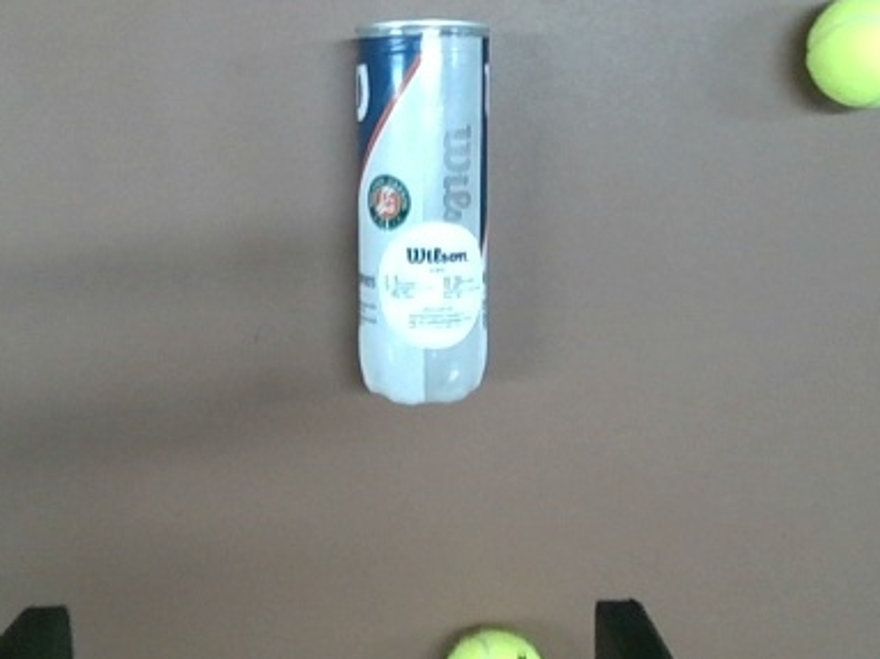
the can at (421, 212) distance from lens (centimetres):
47
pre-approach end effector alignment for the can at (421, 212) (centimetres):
right by 3 / up by 7
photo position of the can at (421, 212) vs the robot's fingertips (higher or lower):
higher
